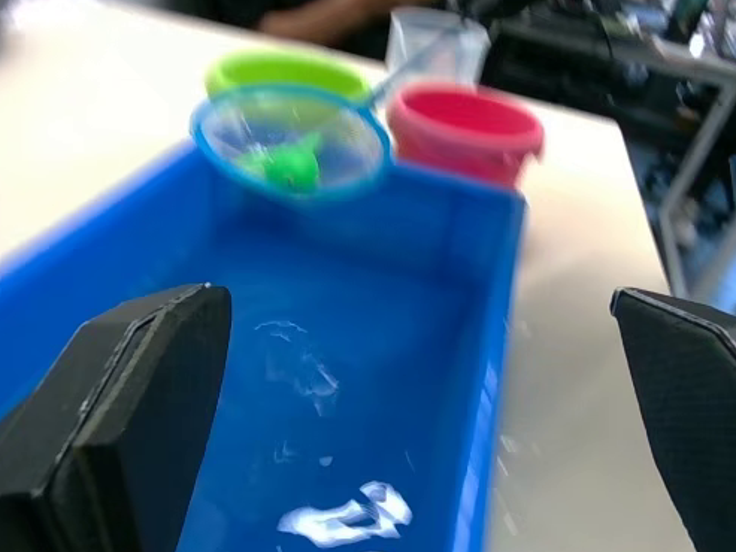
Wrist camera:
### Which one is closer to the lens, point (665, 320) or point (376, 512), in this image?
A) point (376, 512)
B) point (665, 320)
B

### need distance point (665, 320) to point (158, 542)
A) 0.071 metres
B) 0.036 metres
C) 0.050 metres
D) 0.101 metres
A

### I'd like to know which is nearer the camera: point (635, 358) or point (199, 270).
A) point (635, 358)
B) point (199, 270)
A

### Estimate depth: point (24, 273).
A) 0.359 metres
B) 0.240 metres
B

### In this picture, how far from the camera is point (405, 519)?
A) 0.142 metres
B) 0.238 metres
B

